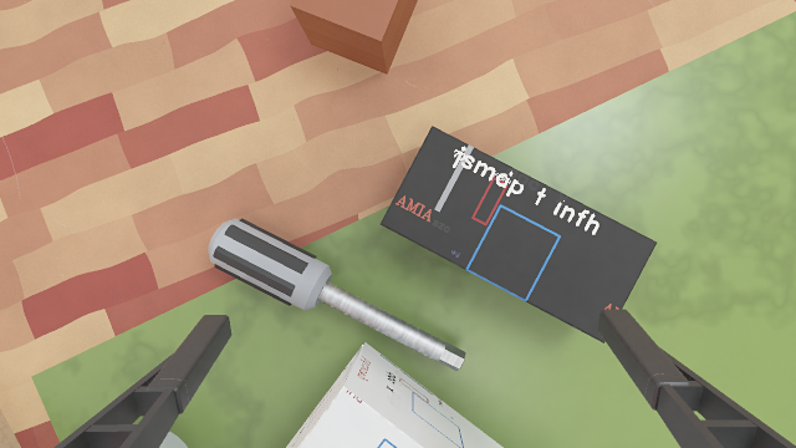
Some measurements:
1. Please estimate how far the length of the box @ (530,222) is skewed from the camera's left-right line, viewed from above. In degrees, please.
28
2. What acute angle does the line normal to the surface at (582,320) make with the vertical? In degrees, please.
1
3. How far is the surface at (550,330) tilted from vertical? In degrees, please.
90
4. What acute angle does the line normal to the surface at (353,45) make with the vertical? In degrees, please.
90
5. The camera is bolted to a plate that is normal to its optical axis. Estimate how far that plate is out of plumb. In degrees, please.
87
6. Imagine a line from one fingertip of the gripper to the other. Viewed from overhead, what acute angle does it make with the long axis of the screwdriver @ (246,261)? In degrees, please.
28
